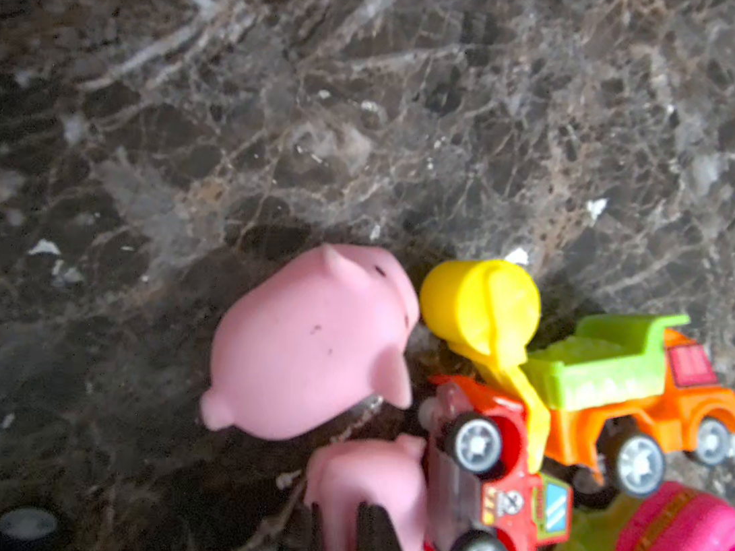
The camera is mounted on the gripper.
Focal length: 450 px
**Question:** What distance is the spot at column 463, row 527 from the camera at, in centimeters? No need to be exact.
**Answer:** Around 9 cm.

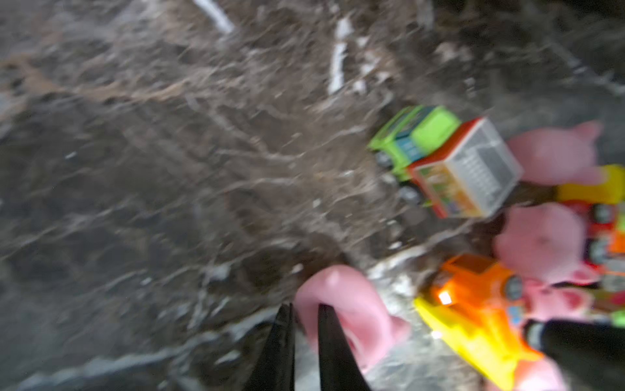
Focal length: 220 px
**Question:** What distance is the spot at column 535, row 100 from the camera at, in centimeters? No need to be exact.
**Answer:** Around 15 cm.

